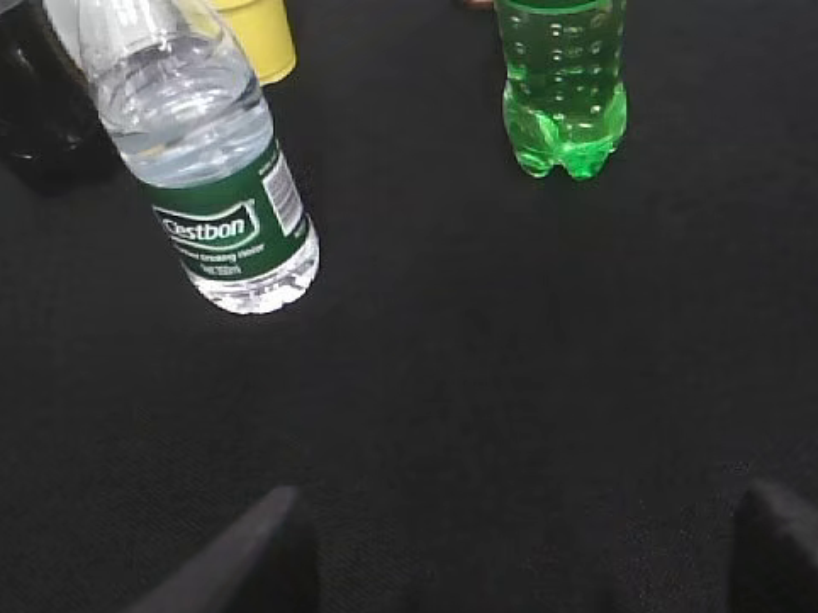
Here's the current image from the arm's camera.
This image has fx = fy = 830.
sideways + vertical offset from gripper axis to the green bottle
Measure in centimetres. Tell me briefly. Roughly 2 cm right and 4 cm up.
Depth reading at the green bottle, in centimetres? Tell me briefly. Looks like 38 cm.
